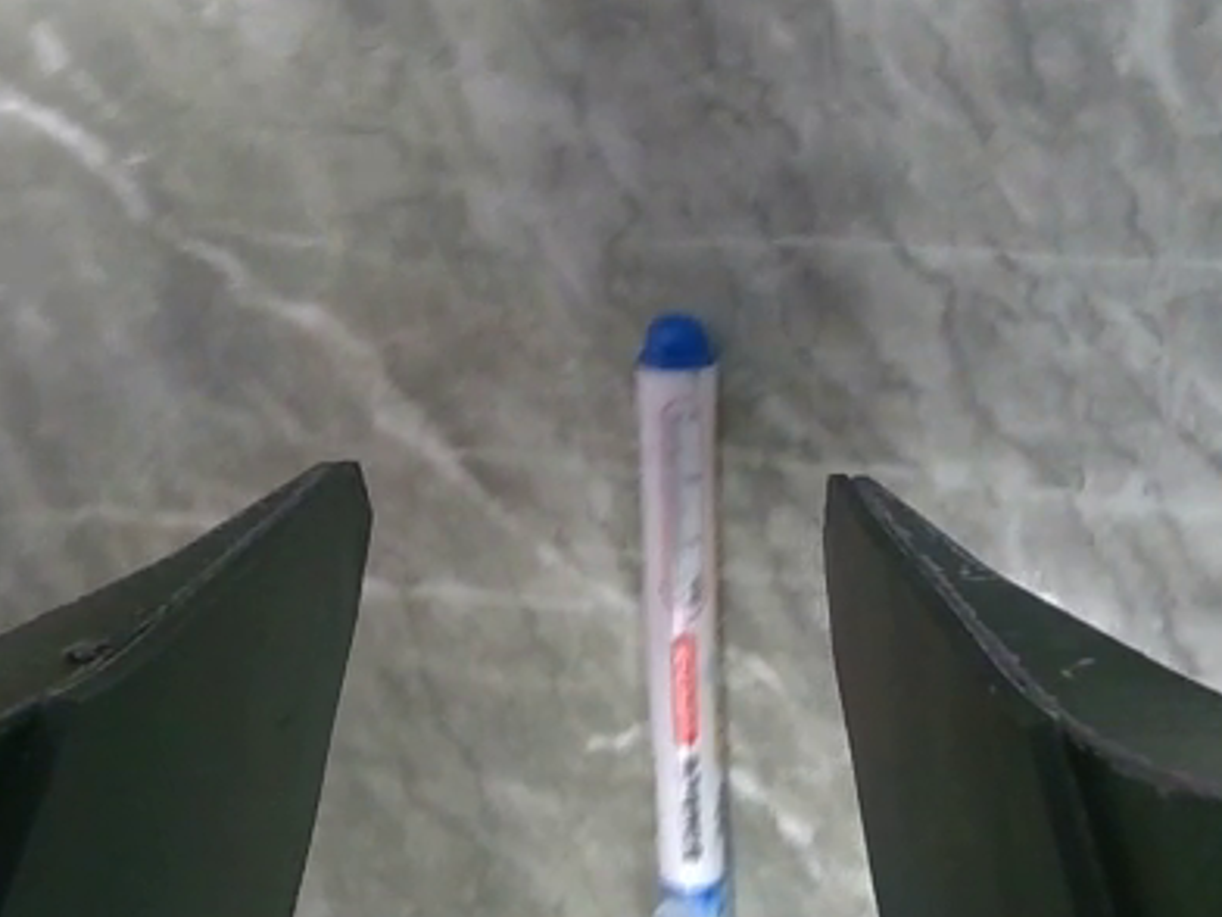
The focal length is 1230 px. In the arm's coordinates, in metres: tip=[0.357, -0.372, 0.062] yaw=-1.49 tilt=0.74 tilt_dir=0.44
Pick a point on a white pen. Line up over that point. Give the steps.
White pen: at (678, 360)
Spot straight below the gripper: (675, 431)
Gap right in the picture ≈ 0.000 m
Gap up in the picture ≈ 0.011 m
Picture right, in the arm's axes = (cos(yaw), sin(yaw)) = (cos(-1.49), sin(-1.49)) = (0.081, -0.997)
Picture up, in the arm's axes = (-sin(yaw), cos(yaw)) = (0.997, 0.081)
Move = gap right × picture right + gap up × picture up = 0.000 × (0.081, -0.997) + 0.011 × (0.997, 0.081) = (0.011, 0.001) m
Goal = tip + move = (0.357, -0.372) + (0.011, 0.001) = (0.368, -0.371) m
Length of the move = √(0.011² + 0.001²) = 0.011 m
Lined up already (within 0.02 m)? 0.011 < 0.02, so yes
